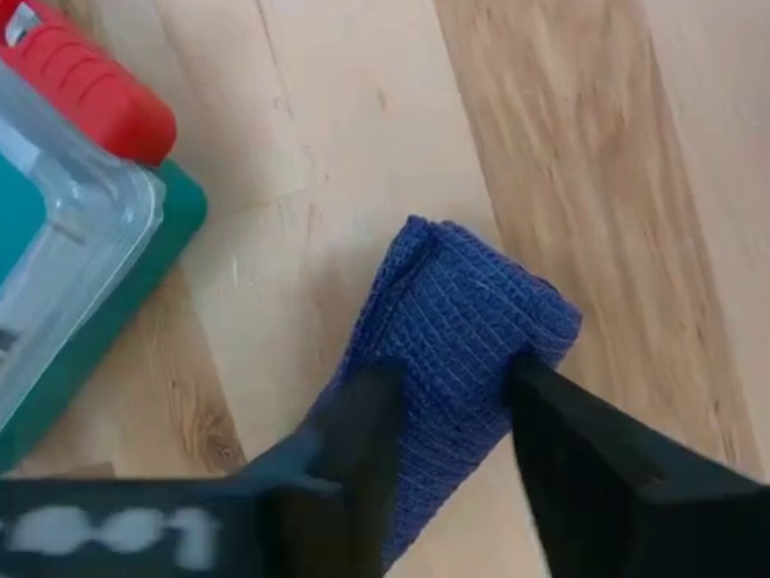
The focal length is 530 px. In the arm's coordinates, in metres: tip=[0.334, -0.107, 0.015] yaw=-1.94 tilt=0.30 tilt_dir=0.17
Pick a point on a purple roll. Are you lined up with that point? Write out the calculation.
Purple roll: pixel (449, 357)
Where the gripper would land: (461, 378)
Offset right in the image ~ -0.003 m
Offset up in the image ~ 0.004 m
Image right, in the arm's axes = (cos(yaw), sin(yaw)) = (cos(-1.94), sin(-1.94)) = (-0.361, -0.933)
Image up, in the arm's axes = (-sin(yaw), cos(yaw)) = (0.933, -0.361)
Move = offset right * image right + offset up * image up = -0.003 * (-0.361, -0.933) + 0.004 * (0.933, -0.361) = (0.005, 0.001) m
Target = tip + move = (0.334, -0.107) + (0.005, 0.001) = (0.339, -0.106) m
Length of the move = sqrt(0.005**2 + 0.001**2) = 0.005 m
Lined up (within 0.02 m)? 0.005 < 0.02, so yes
